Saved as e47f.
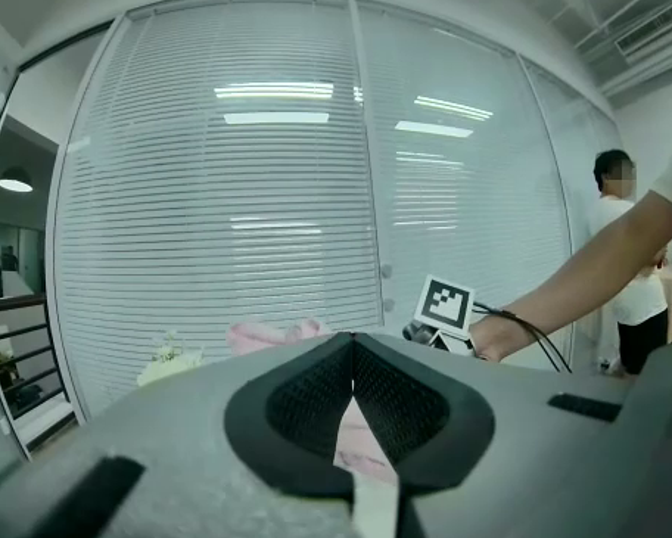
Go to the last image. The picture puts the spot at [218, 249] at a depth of 584 millimeters.
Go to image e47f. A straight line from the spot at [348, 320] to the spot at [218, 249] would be 417 millimeters long.
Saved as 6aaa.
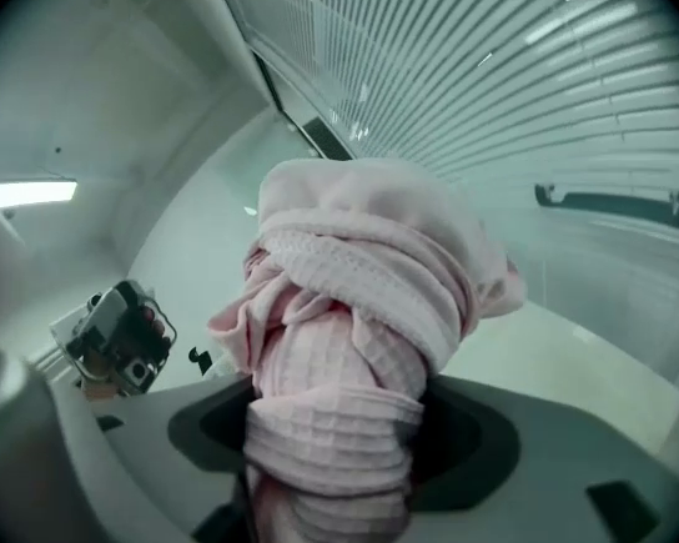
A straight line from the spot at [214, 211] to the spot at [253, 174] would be 598 millimeters long.
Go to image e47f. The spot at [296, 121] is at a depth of 583 millimeters.
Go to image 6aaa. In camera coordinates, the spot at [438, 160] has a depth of 449 millimeters.
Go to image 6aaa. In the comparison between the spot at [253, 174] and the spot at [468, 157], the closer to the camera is the spot at [468, 157].
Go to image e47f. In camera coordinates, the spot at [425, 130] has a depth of 655 millimeters.
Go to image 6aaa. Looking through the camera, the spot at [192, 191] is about 1676 millimeters away.
